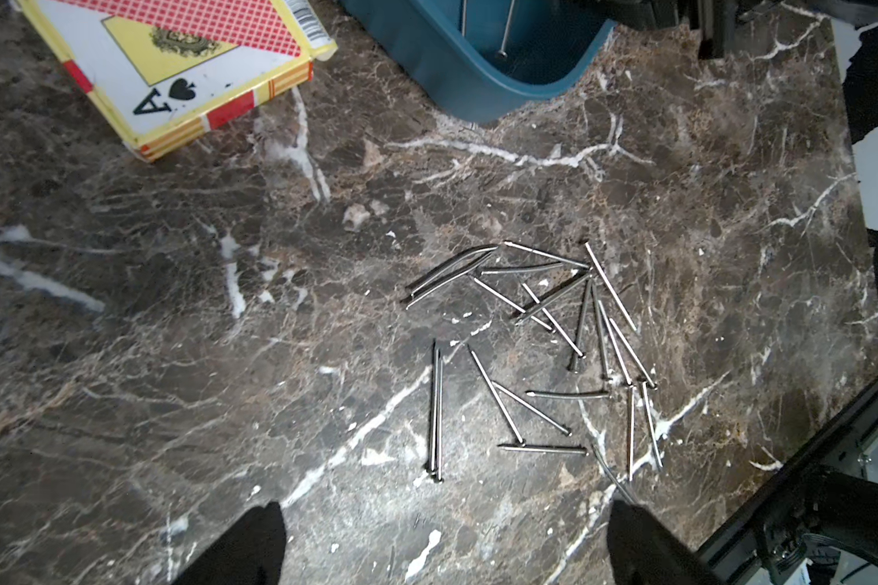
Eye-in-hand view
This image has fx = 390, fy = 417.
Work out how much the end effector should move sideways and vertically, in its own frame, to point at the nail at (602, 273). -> right 0.118 meters; down 0.027 meters
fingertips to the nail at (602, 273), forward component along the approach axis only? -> about 0.212 meters
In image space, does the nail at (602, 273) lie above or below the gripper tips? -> above
